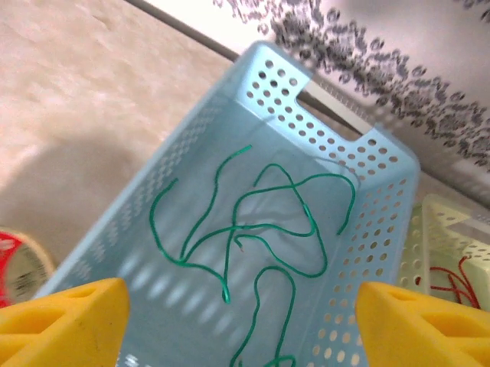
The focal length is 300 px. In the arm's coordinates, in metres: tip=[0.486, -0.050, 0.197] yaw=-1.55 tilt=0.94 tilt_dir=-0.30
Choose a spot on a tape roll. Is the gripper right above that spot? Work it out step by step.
Tape roll: pixel (19, 264)
Where the gripper would land: (155, 308)
Error right in the picture ≈ -0.096 m
Error up in the picture ≈ 0.025 m
Picture right, in the arm's axes = (cos(yaw), sin(yaw)) = (cos(-1.55), sin(-1.55)) = (0.021, -1.000)
Picture up, in the arm's axes = (-sin(yaw), cos(yaw)) = (1.000, 0.021)
Move = error right * picture right + error up * picture up = -0.096 * (0.021, -1.000) + 0.025 * (1.000, 0.021) = (0.023, 0.097) m
New position = tip + move = (0.486, -0.050) + (0.023, 0.097) = (0.509, 0.047) m
Distance to move = sqrt(0.023^2 + 0.097^2) = 0.100 m
Lined up (within 0.02 m)? 0.100 >= 0.02, so no
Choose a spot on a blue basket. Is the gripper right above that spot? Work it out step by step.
Blue basket: pixel (367, 229)
Where the gripper would land: (155, 308)
Error right in the picture ≈ 0.195 m
Error up in the picture ≈ 0.077 m
Picture right, in the arm's axes = (cos(yaw), sin(yaw)) = (cos(-1.55), sin(-1.55)) = (0.021, -1.000)
Picture up, in the arm's axes = (-sin(yaw), cos(yaw)) = (1.000, 0.021)
Move = error right * picture right + error up * picture up = 0.195 * (0.021, -1.000) + 0.077 * (1.000, 0.021) = (0.081, -0.193) m
New position = tip + move = (0.486, -0.050) + (0.081, -0.193) = (0.567, -0.243) m
Distance to move = sqrt(0.081^2 + (-0.193)^2) = 0.209 m
Lined up (within 0.02 m)? 0.209 >= 0.02, so no
